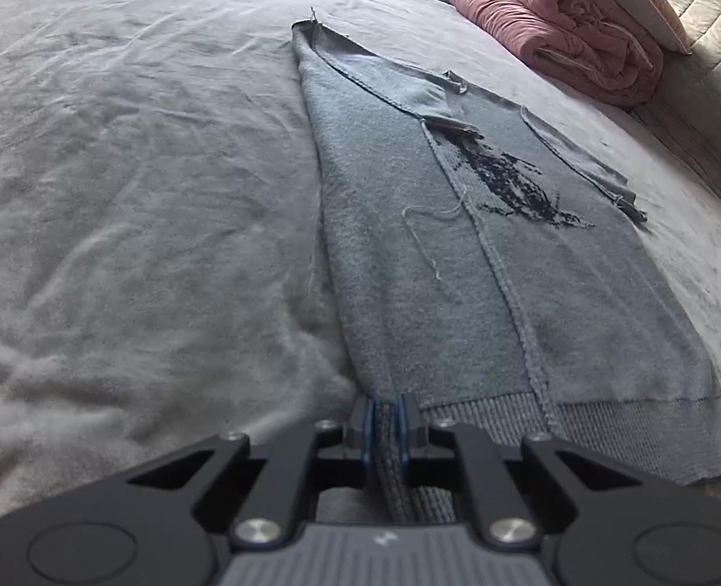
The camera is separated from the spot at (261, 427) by 6.0 in.
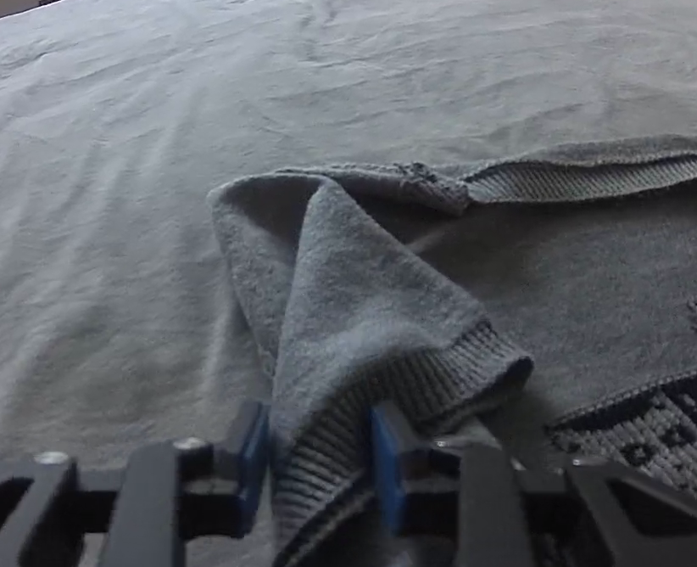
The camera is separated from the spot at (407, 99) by 15.6 in.
